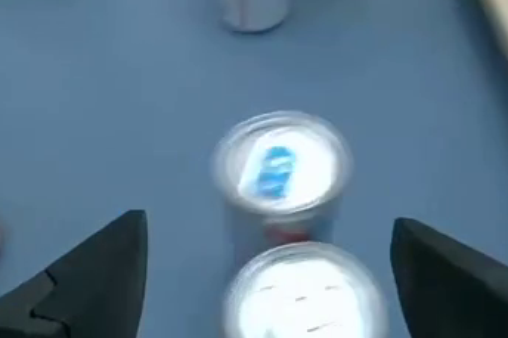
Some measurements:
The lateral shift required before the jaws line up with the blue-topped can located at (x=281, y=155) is 11 millimetres right.
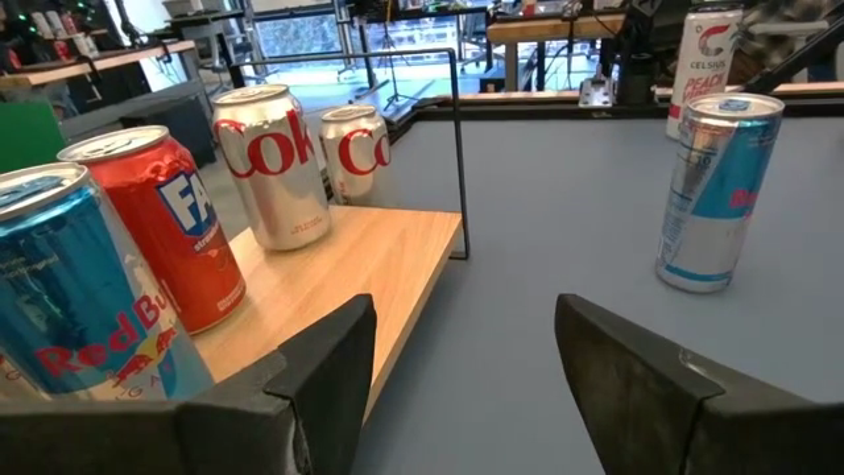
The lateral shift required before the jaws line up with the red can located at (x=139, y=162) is 165 millimetres left.
